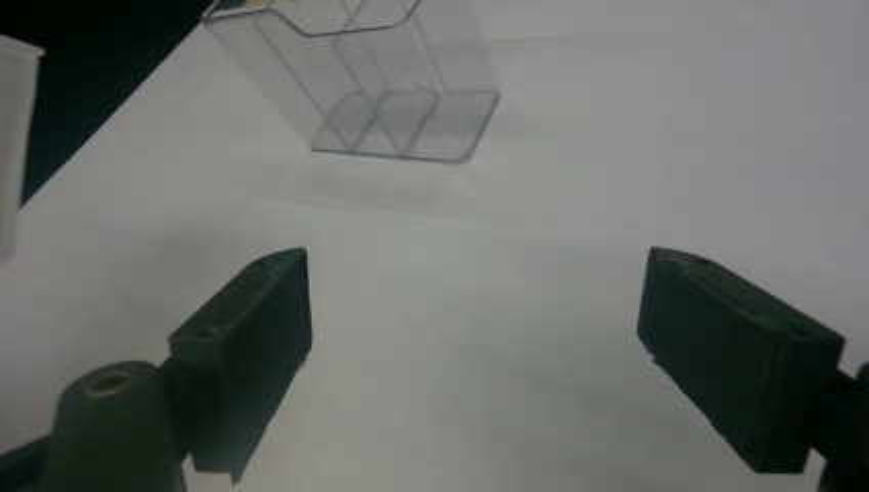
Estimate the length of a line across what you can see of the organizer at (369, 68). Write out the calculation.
Actual span ≈ 13.7 cm
Edges: (253, 80), (492, 80)
Span in the image = 492 - 253 = 239 px
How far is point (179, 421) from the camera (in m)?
0.063
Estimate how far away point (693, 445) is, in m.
0.140
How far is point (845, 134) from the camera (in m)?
0.177
